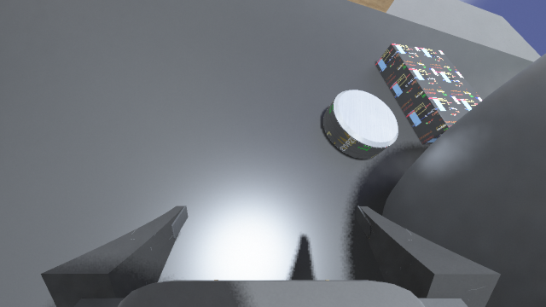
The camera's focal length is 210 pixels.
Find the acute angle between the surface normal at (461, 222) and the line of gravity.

83 degrees

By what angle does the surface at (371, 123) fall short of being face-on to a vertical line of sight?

0 degrees

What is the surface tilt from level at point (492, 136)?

86 degrees

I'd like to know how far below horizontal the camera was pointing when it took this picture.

57 degrees

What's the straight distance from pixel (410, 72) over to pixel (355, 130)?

16.9 cm

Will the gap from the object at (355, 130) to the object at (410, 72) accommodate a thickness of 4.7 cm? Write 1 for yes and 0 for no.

1

